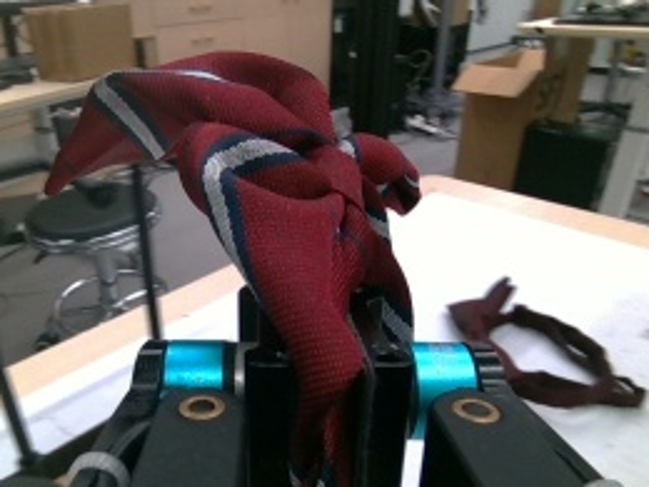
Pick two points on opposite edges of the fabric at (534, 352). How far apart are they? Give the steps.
Physical size ≈ 12.4 cm
Opposite edges: (464, 303), (611, 406)
Apparent size = sqrt((611 - 464)^2 + (406 - 303)^2) = 179 px
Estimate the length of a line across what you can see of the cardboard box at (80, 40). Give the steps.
Physical size ≈ 28.1 cm
Opposite edges: (32, 47), (131, 34)
Apparent size = sqrt((131 - 32)^2 + (47 - 34)^2) = 100 px
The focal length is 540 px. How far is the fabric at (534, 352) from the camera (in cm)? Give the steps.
Distance from the camera = focal length * physical size / apparent size = 540 * 12.4 / 179 = 37.4 cm
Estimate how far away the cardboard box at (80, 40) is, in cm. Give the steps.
Distance from the camera = focal length * physical size / apparent size = 540 * 28.1 / 100 = 151.7 cm
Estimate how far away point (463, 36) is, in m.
3.493
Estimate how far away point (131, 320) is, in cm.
49.2
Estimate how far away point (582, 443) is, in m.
0.331
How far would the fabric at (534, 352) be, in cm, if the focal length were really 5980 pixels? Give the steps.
Distance from the camera = focal length * physical size / apparent size = 5980 * 12.4 / 179 = 414.3 cm
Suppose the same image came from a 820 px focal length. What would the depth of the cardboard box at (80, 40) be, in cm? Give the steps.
Distance from the camera = focal length * physical size / apparent size = 820 * 28.1 / 100 = 230.4 cm
